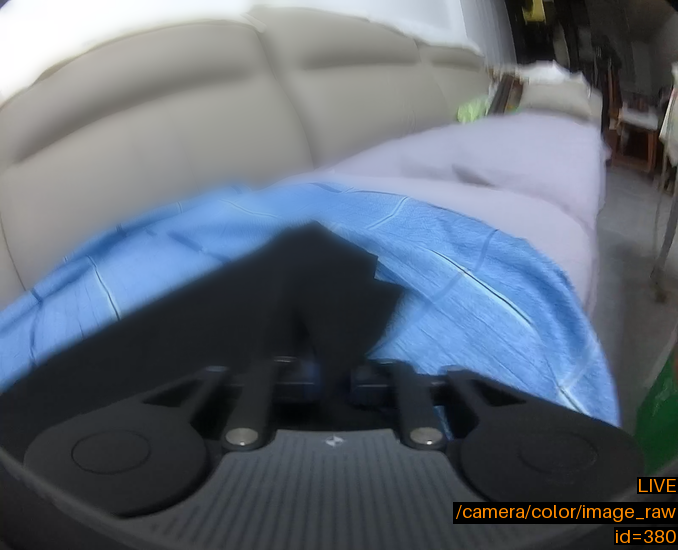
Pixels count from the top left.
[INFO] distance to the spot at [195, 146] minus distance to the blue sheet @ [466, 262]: 27.9 cm.
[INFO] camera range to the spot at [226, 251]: 27.3 cm.
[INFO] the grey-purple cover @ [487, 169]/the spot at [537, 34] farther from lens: The spot at [537, 34].
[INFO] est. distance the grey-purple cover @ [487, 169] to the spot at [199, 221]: 42.4 cm.
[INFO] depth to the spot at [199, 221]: 34.9 cm.
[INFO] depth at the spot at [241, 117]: 55.4 cm.
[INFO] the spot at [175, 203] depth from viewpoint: 45.7 cm.
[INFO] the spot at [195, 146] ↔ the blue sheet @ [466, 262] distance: 48.3 cm.
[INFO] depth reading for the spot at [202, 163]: 49.5 cm.
